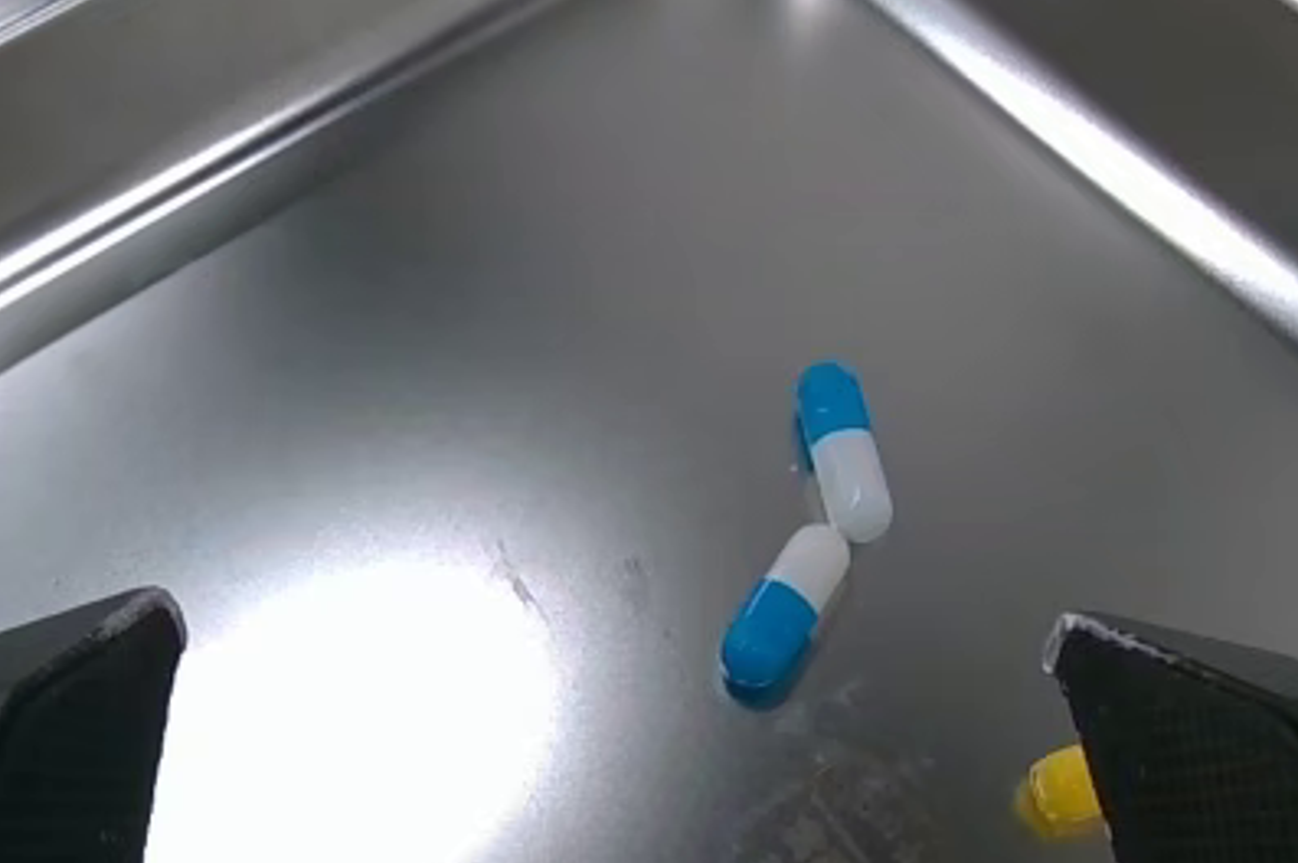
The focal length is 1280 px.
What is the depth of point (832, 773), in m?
0.141
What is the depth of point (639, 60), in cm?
19.7
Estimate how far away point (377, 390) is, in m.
0.174
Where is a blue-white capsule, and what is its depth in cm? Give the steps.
Position in the image: (832, 400)
Endpoints: (819, 364), (866, 541)
Apparent size = sqrt((866 - 819)^2 + (541 - 364)^2) = 183 px
True size ≈ 2.3 cm
Depth = focal length * true size / apparent size = 1280 * 2.3 / 183 = 16.1 cm
